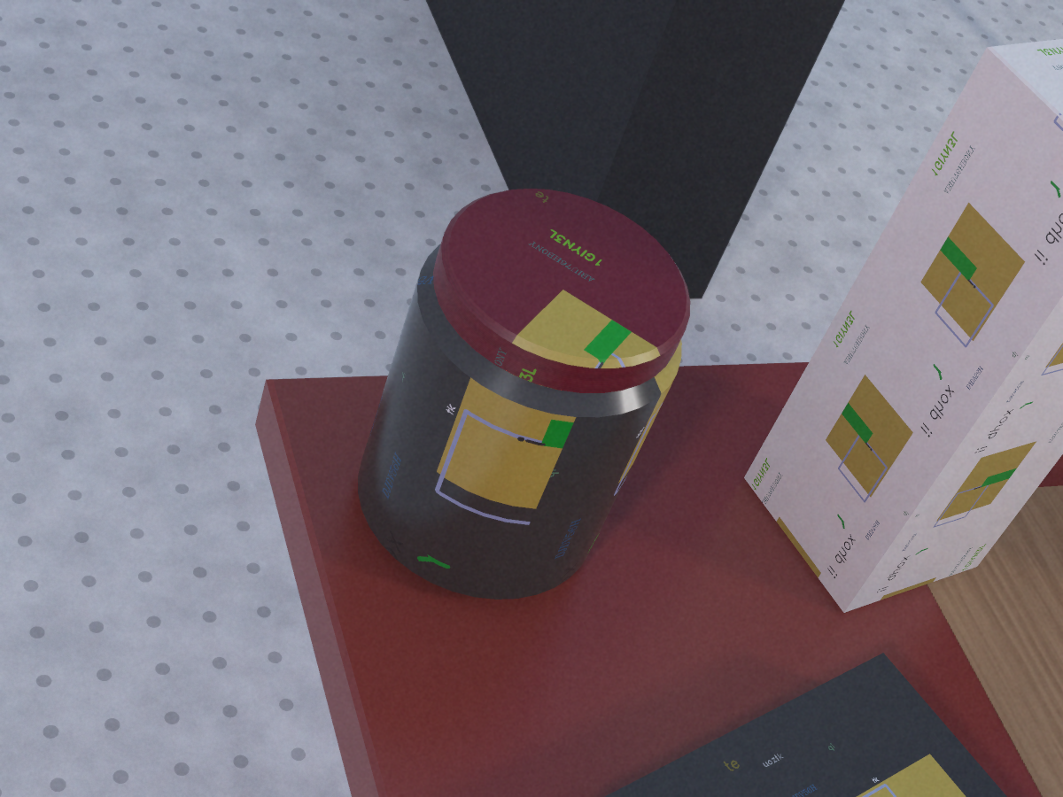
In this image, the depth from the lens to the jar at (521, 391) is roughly 19.5 inches.
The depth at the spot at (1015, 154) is 19.7 inches.
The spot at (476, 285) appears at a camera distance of 19.5 inches.
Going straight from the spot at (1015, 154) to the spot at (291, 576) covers 38.9 inches.
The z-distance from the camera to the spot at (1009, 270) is 20.2 inches.
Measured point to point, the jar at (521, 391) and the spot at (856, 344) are 5.7 inches apart.
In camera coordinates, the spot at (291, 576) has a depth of 54.9 inches.
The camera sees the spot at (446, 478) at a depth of 20.7 inches.
